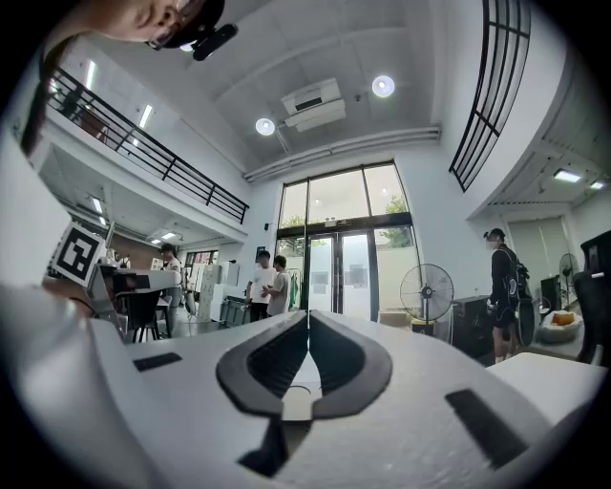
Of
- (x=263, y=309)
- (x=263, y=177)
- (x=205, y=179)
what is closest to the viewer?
(x=263, y=309)

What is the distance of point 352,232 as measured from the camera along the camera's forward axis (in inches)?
135.90

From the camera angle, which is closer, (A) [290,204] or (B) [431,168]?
(B) [431,168]

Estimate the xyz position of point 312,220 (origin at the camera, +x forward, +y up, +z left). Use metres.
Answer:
(4.042, 0.558, -0.167)

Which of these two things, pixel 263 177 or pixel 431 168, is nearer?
pixel 431 168

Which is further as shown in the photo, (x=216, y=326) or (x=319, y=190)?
(x=319, y=190)

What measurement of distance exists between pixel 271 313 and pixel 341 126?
213.06 inches

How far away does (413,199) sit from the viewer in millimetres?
2813

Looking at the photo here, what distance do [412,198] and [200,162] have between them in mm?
5665

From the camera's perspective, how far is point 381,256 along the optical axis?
9.798 ft

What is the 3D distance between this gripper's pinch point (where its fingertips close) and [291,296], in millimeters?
3206

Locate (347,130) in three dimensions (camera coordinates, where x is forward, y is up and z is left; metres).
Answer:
(3.945, 3.575, -1.314)

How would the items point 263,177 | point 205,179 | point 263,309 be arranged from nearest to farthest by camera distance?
point 263,309 < point 205,179 < point 263,177

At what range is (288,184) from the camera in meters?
4.939

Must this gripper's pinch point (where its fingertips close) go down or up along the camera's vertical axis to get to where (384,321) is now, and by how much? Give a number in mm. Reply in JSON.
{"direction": "down", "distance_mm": 1400}

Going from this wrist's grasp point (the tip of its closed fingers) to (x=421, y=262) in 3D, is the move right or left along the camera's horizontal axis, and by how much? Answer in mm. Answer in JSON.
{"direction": "right", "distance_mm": 2338}

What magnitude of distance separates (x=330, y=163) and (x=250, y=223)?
319.6cm

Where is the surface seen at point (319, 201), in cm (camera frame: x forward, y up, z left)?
(416.2, 111.8, -37.2)

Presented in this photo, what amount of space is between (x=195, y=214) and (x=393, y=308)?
5.056 m

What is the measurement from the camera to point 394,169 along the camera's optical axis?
3.441m

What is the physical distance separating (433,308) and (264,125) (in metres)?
5.457

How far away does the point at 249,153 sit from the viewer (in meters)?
4.943

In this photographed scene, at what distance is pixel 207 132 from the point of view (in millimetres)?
3315

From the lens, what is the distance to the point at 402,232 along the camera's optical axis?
293.7 cm

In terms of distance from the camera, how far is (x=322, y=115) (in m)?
3.104

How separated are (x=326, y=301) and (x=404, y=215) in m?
2.723

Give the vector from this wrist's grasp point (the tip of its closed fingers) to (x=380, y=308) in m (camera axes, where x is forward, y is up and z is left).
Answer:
(2.540, -1.395, -1.547)
